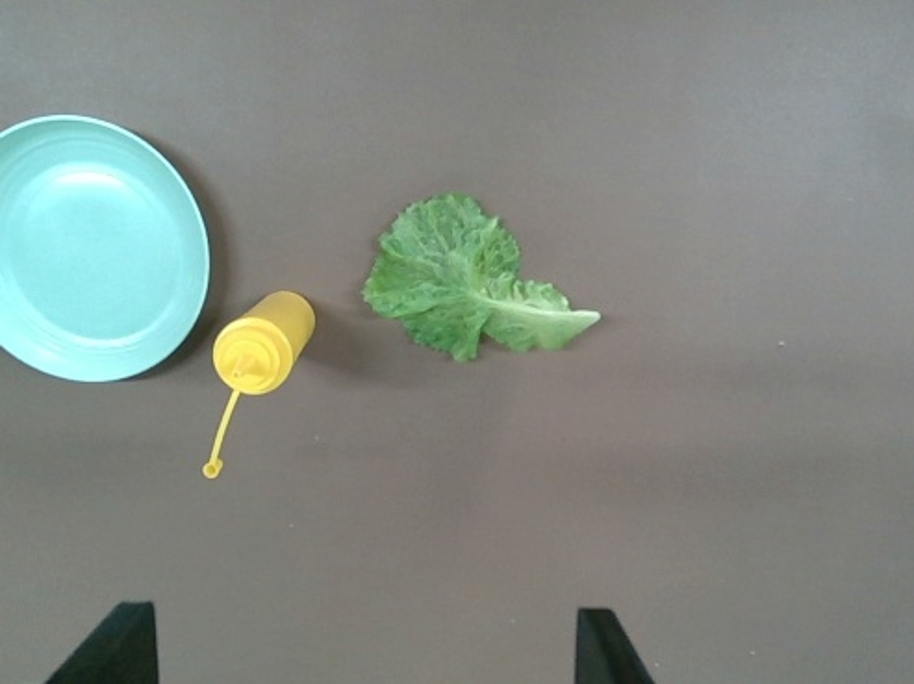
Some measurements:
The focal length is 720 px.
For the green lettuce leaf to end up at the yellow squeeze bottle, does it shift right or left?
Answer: left
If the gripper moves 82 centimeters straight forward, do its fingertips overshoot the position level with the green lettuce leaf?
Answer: yes
